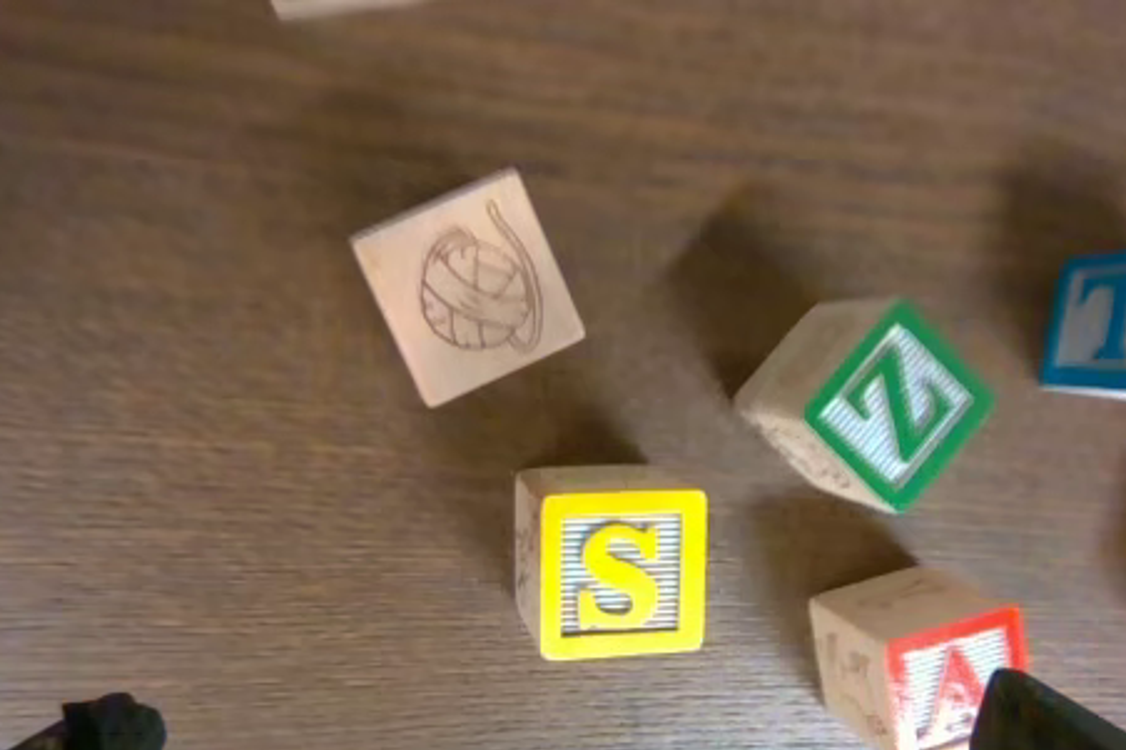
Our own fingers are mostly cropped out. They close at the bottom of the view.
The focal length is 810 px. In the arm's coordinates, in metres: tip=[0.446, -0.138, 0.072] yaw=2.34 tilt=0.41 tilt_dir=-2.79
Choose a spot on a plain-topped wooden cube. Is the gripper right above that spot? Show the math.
Plain-topped wooden cube: pixel (915, 636)
Spot straight below the gripper: (473, 574)
Error right in the picture: about 0.086 m
Error up in the picture: about -0.008 m
Picture right, in the arm's axes = (cos(yaw), sin(yaw)) = (cos(2.34), sin(2.34)) = (-0.696, 0.718)
Picture up, in the arm's axes = (-sin(yaw), cos(yaw)) = (-0.718, -0.696)
Move = error right * picture right + error up * picture up = 0.086 * (-0.696, 0.718) + (-0.008) * (-0.718, -0.696) = (-0.054, 0.067) m
Goal = tip + move = (0.446, -0.138) + (-0.054, 0.067) = (0.392, -0.071) m
Distance to move = sqrt((-0.054)^2 + 0.067^2) = 0.086 m
Lined up (within 0.02 m)? 0.086 >= 0.02, so no
